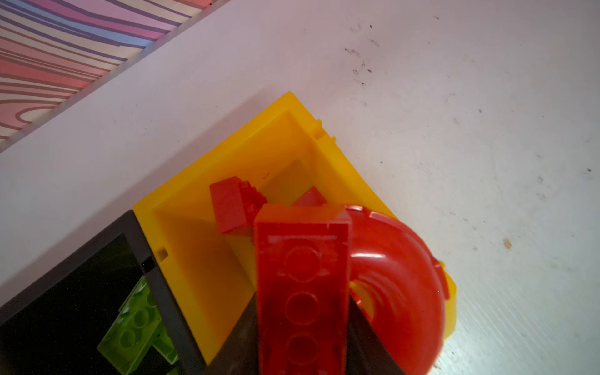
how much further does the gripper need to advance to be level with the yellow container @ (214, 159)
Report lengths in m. 0.064 m
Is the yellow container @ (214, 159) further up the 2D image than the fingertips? yes
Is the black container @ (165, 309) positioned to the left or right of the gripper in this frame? left
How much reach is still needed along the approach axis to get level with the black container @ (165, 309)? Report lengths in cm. 1.2 cm
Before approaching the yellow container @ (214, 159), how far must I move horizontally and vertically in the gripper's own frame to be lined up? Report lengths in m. 0.053 m to the left, 0.042 m up
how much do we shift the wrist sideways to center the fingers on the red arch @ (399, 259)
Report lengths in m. 0.038 m to the right
